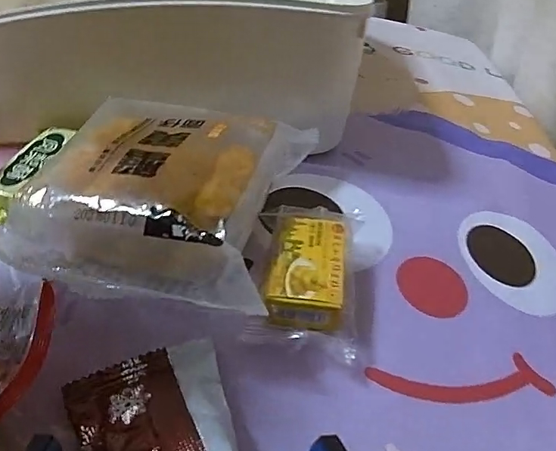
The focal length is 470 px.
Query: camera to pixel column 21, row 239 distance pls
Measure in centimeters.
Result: The camera is 14.0 centimeters from pixel column 21, row 239.
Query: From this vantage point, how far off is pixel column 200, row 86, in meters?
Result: Somewhere near 0.214 meters.
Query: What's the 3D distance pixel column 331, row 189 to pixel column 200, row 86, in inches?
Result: About 3.2 inches.
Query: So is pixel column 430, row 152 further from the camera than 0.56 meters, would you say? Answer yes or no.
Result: no
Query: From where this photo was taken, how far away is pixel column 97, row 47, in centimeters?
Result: It's about 19.8 centimeters away.
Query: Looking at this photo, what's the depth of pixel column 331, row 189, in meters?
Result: Pixel column 331, row 189 sits about 0.230 meters away.
